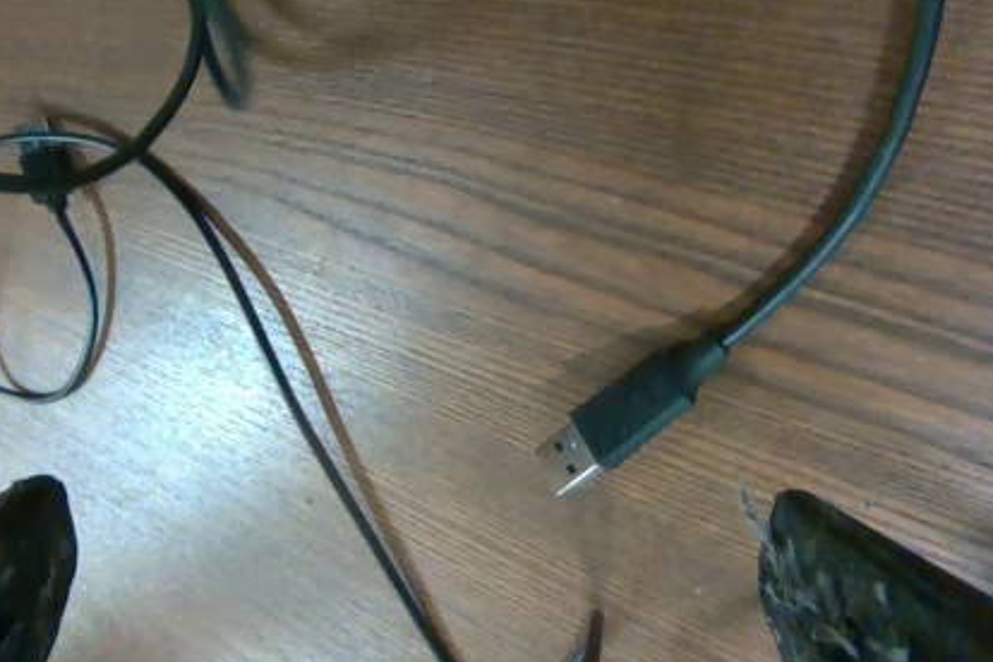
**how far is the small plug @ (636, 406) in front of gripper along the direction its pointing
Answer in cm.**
7.3 centimeters or so.

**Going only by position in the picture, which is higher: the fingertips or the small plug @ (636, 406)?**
In the picture, the small plug @ (636, 406) appears higher than the fingertips.

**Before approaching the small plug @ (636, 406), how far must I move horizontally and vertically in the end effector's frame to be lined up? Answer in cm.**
Move the gripper 4.8 centimeters right and 3.6 centimeters down.

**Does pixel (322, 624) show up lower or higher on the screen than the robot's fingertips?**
In the image, pixel (322, 624) appears lower than the robot's fingertips.

